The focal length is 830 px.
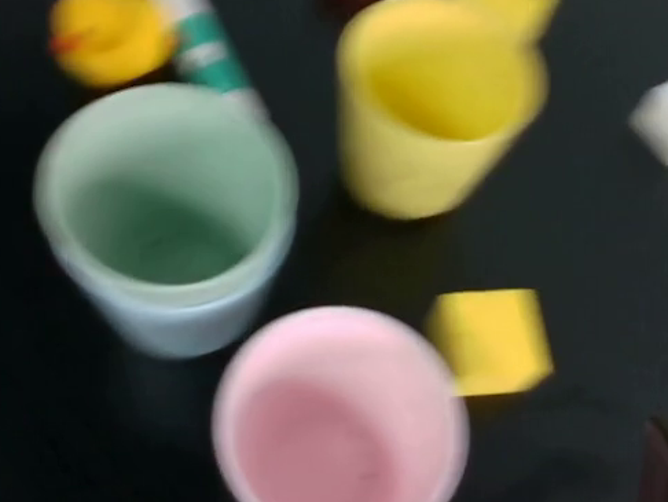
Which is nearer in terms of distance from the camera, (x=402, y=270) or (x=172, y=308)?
(x=172, y=308)

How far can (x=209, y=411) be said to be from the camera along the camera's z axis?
34.6 centimetres

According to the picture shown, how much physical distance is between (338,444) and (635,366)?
14.2 cm

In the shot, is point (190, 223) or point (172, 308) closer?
point (172, 308)

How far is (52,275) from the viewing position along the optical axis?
1.184ft

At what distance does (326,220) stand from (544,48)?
169mm

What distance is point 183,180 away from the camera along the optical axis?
33.7 cm

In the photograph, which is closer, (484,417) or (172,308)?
(172,308)

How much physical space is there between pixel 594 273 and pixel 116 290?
0.233 metres

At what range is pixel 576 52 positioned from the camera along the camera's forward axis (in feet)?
1.510

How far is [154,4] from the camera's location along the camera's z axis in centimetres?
41.8

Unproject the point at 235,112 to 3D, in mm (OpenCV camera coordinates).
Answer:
(-35, -49, 296)

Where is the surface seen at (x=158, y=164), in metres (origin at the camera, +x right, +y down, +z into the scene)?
(-0.068, -0.034, 0.324)

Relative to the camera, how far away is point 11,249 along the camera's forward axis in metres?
0.364

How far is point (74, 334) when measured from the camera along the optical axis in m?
0.351

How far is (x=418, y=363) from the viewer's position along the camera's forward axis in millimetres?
295

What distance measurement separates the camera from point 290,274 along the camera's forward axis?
38.0cm

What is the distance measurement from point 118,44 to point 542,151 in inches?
8.52

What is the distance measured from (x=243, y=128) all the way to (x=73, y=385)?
5.13 inches

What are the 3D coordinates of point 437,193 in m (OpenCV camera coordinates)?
(0.048, -0.027, 0.379)

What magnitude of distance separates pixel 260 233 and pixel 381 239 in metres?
0.080
